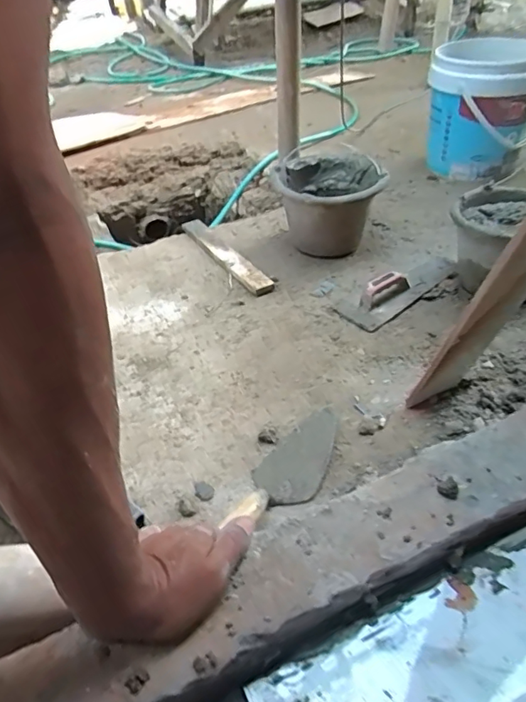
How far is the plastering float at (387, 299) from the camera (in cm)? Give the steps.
Opposite edges: (350, 322), (446, 258)
Real size ≈ 23.1 cm
Apparent size = √((446 - 350)² + (322 - 258)²) = 115 px
Focal length ≈ 500 px
Distance from the camera = focal length · real size / apparent size = 500 · 23.1 / 115 = 100.4 cm
